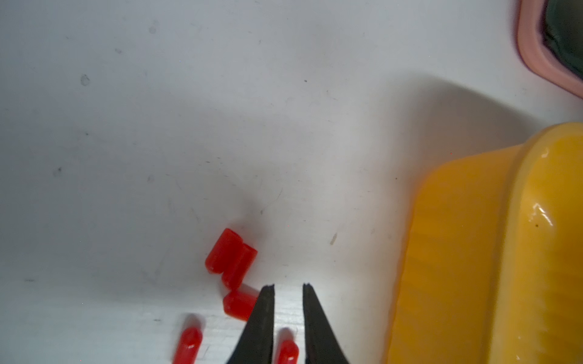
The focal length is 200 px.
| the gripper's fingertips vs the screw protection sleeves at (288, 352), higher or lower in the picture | higher |
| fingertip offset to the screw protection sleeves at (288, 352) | left: 0.0 centimeters / down: 5.1 centimeters / forward: 0.1 centimeters |
